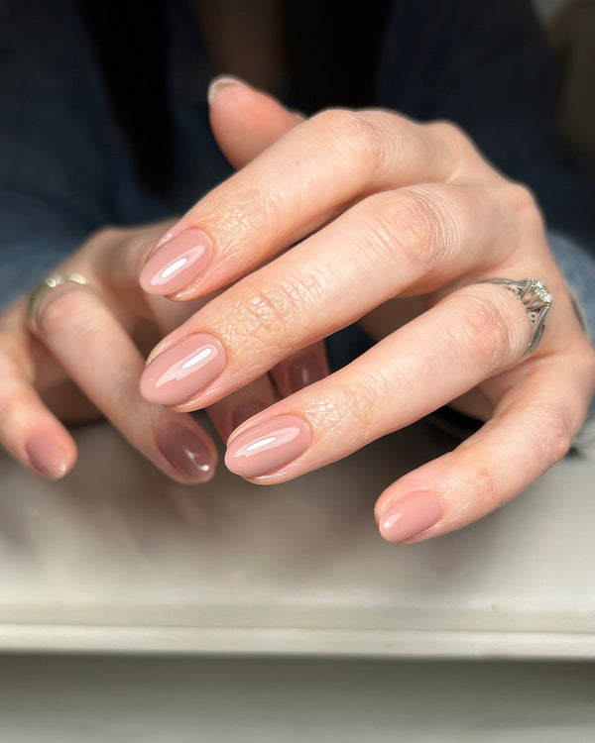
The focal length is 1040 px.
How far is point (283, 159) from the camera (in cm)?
17.5
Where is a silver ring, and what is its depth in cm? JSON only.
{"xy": [531, 303], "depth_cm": 18.7}
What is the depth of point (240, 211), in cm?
17.0
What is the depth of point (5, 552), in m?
0.19
